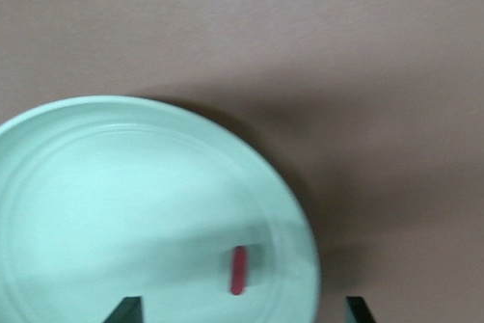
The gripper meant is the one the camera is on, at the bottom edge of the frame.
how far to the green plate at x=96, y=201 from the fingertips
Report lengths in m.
The green plate is located 0.100 m from the end effector's fingertips.
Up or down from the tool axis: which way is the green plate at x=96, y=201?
In the end effector's frame, the vertical direction toward the green plate at x=96, y=201 is up.
